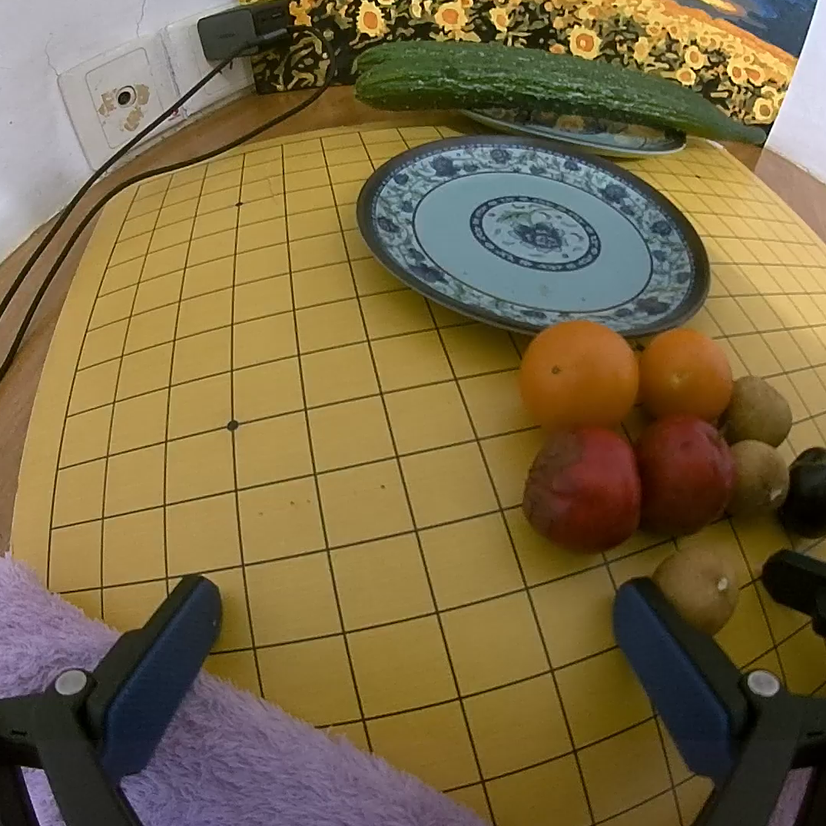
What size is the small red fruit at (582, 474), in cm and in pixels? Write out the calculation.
True span ≈ 2.8 cm
Edge pixels: (582, 429), (582, 552)
Span in the image = 552 - 429 = 123 px
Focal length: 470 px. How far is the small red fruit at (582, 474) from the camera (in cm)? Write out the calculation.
Depth = focal length · true span / span in the image = 470 · 2.8 / 123 = 10.7 cm
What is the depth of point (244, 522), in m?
0.123
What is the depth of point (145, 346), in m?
0.156
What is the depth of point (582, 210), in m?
0.191
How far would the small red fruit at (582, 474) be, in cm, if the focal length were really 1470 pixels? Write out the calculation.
Depth = focal length · true span / span in the image = 1470 · 2.8 / 123 = 33.5 cm
